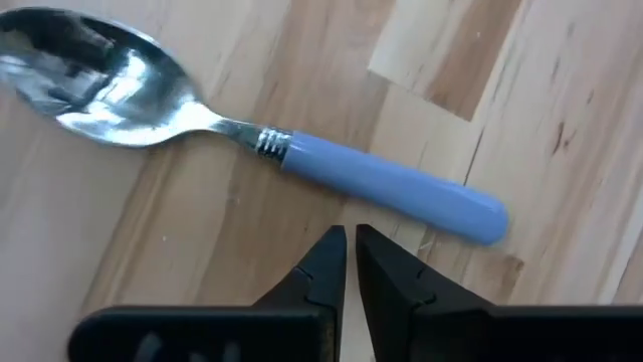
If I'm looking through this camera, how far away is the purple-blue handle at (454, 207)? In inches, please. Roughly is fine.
The camera is 4 inches from the purple-blue handle at (454, 207).
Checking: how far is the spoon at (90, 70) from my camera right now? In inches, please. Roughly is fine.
Approximately 4 inches.
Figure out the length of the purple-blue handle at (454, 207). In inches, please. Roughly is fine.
It's 3 inches long.
